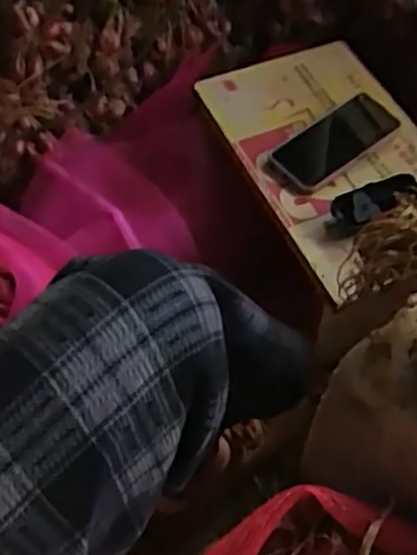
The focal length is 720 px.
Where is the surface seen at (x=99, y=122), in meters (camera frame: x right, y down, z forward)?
(-0.150, -0.209, 1.042)

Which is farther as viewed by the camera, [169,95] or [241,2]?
[241,2]

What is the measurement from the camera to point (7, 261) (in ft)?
2.464

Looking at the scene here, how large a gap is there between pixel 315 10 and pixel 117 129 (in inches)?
13.71

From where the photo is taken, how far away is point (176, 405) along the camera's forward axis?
41.7 centimetres

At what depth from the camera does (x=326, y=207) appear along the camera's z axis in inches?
34.04

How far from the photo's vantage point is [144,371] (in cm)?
40.1

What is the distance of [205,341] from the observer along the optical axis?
1.403 ft

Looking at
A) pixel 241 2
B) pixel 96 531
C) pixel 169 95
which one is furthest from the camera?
pixel 241 2

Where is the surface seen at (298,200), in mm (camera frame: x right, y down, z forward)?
(108, -89, 876)

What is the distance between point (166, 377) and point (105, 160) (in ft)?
2.077

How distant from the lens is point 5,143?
3.222 feet

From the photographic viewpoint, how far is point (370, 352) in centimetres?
62.2

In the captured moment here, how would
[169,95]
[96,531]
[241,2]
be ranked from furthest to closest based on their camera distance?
[241,2] > [169,95] > [96,531]

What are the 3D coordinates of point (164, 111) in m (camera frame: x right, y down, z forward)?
(-0.058, -0.217, 1.004)

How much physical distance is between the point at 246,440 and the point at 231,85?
0.484 metres

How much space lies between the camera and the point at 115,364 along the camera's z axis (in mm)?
396

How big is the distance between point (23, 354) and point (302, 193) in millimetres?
549

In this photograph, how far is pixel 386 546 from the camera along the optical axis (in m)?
0.536

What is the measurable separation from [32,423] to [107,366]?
5.0cm

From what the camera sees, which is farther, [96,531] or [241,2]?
[241,2]

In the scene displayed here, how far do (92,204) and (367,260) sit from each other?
1.586 feet
